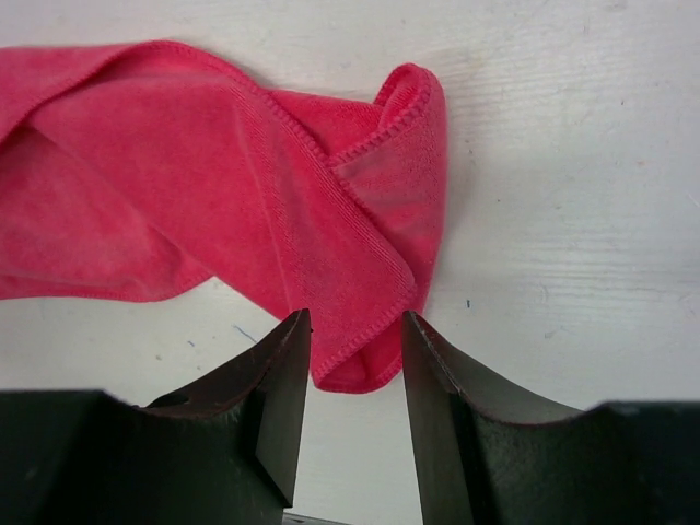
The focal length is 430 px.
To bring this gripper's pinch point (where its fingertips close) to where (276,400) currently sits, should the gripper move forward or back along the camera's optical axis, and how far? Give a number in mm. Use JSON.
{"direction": "back", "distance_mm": 60}

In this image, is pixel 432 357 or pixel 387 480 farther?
pixel 387 480

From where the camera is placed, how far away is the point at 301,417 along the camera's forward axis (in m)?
0.13

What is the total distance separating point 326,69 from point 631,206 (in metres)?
0.16

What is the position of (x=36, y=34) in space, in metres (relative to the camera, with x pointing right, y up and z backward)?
(-0.190, 0.138, -0.251)

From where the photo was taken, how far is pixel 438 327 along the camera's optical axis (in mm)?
234

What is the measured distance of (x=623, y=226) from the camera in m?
0.20

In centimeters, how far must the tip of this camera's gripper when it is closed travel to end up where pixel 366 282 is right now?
6.7

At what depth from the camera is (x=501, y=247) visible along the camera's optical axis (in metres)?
0.21

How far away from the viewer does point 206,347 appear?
28.1 centimetres

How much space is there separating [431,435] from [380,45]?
0.18 meters

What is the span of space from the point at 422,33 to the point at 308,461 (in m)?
0.26

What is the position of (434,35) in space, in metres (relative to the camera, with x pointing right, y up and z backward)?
(0.035, 0.107, -0.196)

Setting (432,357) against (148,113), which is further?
(148,113)

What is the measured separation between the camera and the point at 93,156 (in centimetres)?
24.4

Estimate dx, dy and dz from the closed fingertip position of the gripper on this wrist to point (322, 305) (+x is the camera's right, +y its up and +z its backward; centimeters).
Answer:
(-1.7, -0.1, -7.0)

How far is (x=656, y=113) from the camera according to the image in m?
0.18

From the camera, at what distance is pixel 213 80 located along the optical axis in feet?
0.70

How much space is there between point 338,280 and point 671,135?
16.1 centimetres

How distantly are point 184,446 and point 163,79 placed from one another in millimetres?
228

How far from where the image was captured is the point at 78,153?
0.24 m

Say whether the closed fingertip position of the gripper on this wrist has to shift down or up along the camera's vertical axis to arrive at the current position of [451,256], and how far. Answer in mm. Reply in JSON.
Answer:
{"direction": "up", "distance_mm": 25}

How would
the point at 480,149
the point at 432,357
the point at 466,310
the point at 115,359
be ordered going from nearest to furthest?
the point at 432,357, the point at 480,149, the point at 466,310, the point at 115,359

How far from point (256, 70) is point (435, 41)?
0.304ft

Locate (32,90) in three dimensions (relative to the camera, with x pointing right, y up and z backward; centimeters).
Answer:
(-18.3, 10.0, -23.8)

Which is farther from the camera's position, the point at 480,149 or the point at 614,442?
the point at 480,149

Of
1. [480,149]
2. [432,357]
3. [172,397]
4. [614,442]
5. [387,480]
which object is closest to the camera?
[614,442]
